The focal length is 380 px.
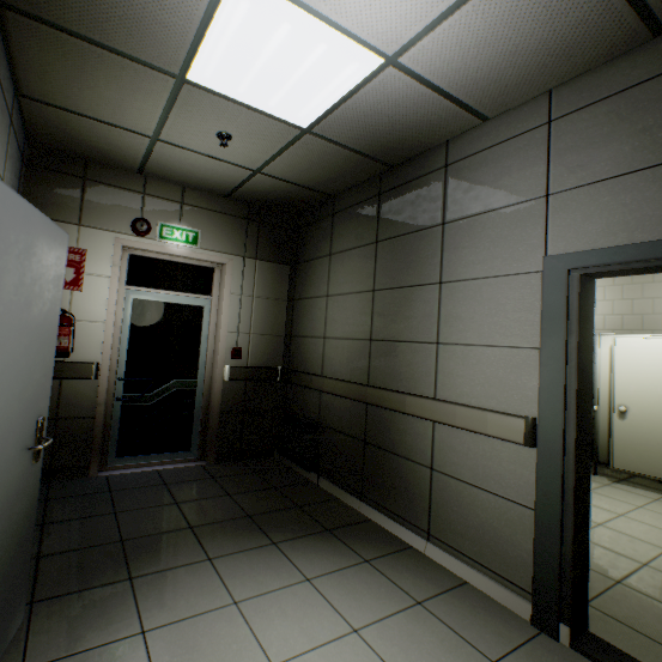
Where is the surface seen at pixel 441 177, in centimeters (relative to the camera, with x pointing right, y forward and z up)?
(92, 318, 129)

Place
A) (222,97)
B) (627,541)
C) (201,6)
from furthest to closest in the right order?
(627,541) → (222,97) → (201,6)

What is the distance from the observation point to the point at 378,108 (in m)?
2.75

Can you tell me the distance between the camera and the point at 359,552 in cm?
298

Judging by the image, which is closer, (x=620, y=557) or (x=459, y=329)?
(x=459, y=329)

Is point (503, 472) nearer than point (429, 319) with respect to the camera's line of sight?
Yes

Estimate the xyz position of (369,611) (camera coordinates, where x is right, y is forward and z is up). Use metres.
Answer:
(0.22, 2.34, -1.65)

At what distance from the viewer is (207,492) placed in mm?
3827

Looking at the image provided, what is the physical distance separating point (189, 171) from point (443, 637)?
440 cm

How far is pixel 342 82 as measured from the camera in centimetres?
248

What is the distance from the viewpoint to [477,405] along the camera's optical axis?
2.78 metres

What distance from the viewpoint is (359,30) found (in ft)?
6.75

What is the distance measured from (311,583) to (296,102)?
3.31 metres

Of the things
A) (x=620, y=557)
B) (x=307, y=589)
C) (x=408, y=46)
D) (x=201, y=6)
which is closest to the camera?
(x=201, y=6)

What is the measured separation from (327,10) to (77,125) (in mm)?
2526

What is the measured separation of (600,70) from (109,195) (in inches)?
172

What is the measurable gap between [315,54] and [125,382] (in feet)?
12.4

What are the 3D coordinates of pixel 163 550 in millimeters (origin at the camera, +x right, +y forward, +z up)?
(-1202, 2770, -1562)

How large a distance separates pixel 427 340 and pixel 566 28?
210 cm

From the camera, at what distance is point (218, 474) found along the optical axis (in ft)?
14.2

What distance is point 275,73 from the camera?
2.43 meters

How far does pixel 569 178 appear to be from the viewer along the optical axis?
7.74 ft

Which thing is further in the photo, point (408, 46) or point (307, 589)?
point (307, 589)
